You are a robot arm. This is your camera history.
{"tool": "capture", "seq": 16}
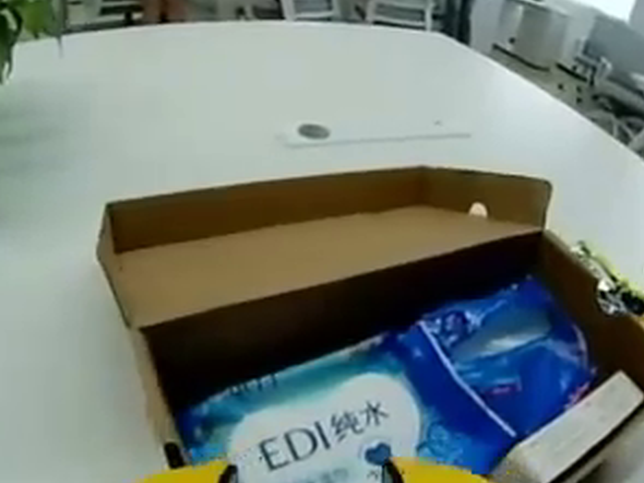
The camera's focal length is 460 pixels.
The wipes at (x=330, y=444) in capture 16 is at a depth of 9 in.
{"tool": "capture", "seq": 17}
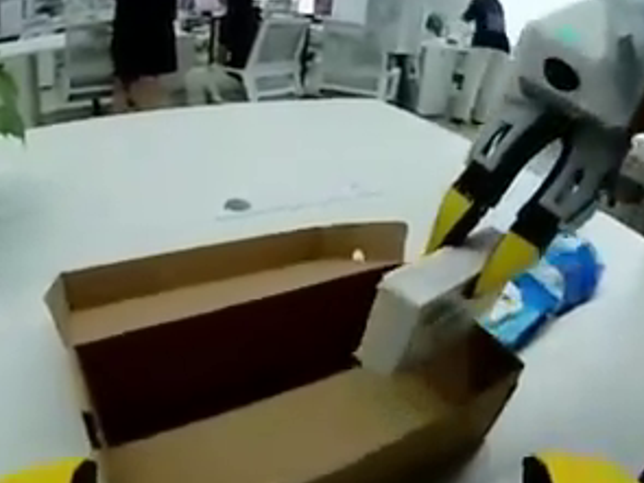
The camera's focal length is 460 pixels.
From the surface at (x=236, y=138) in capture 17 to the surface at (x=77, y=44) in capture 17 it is 96 in.
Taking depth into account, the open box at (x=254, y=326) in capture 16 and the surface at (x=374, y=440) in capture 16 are 4 in apart.
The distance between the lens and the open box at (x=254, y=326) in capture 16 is 9 in.
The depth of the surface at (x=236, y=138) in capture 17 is 37 in.
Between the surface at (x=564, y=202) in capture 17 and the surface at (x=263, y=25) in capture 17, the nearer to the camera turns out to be the surface at (x=564, y=202) in capture 17.
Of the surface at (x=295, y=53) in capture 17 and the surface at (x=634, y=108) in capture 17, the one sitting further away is the surface at (x=295, y=53) in capture 17.
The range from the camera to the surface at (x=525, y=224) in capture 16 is 13 in.
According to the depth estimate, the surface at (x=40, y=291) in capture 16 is 12 in from the camera.
